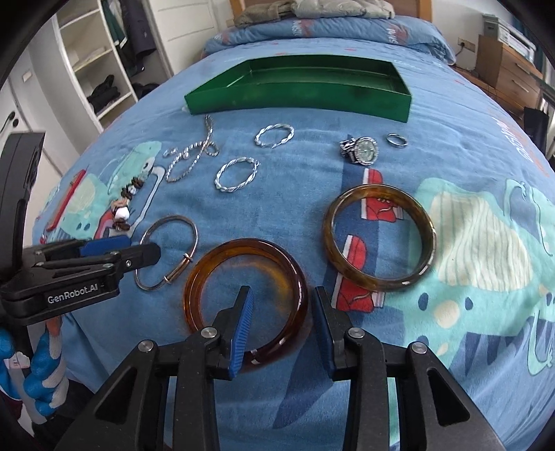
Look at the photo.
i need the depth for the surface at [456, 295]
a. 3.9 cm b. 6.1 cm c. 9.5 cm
c. 9.5 cm
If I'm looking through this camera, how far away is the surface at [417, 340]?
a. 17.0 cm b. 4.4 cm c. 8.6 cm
c. 8.6 cm
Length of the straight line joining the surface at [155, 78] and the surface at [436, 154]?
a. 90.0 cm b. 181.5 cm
b. 181.5 cm
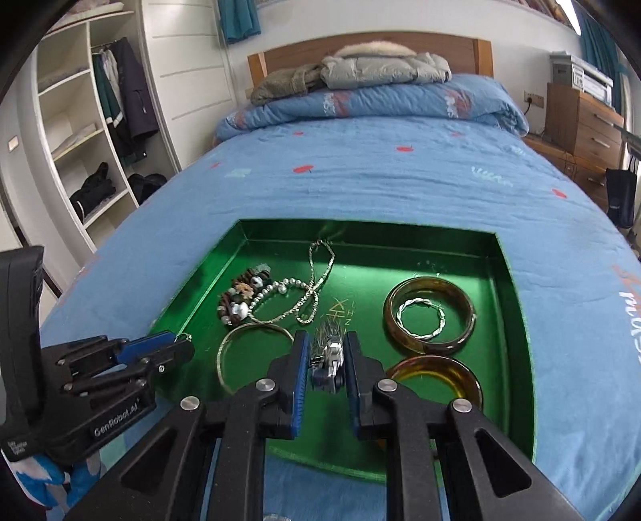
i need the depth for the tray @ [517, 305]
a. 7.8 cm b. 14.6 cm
b. 14.6 cm
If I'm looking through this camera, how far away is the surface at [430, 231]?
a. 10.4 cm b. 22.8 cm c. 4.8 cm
b. 22.8 cm
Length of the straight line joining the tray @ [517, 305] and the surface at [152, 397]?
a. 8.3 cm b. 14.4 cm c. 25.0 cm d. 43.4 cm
c. 25.0 cm
